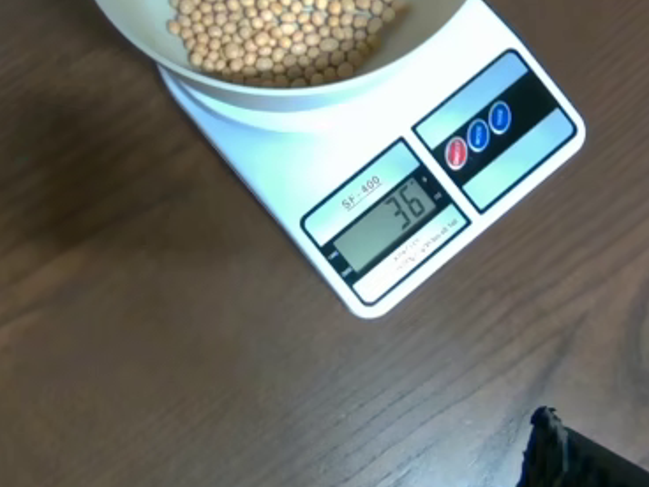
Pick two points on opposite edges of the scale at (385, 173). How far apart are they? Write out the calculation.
Actual size ≈ 15.3 cm
Edge pixels: (261, 201), (490, 11)
Apparent size = √((490 - 261)² + (201 - 11)²) = 298 px
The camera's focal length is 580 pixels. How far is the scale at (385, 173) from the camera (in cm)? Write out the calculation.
Distance = focal length · actual size / apparent size = 580 · 15.3 / 298 = 29.8 cm
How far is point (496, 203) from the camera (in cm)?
28.8
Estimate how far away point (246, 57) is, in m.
0.270
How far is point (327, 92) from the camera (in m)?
0.207
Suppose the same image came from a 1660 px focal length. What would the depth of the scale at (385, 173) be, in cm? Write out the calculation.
Distance = focal length · actual size / apparent size = 1660 · 15.3 / 298 = 85.2 cm
